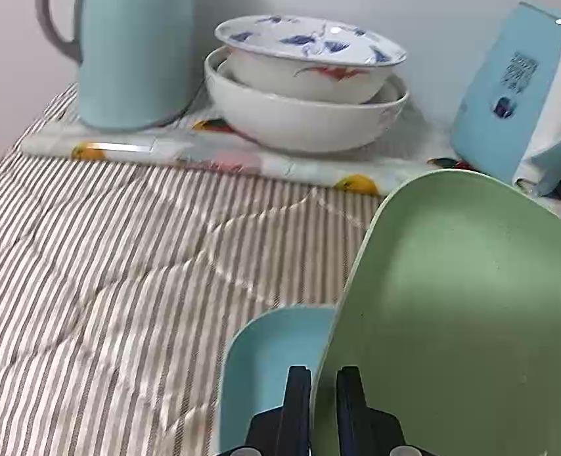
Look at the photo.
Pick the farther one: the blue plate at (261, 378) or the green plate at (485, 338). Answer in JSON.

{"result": "blue plate"}

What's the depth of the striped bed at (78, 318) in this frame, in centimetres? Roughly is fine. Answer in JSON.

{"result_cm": 24}

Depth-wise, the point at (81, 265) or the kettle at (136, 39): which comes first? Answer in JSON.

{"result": "point at (81, 265)"}

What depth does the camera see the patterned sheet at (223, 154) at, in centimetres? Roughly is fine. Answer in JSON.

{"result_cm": 34}

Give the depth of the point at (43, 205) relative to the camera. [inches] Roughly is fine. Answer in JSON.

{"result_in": 12}

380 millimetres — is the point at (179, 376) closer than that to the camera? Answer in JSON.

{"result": true}

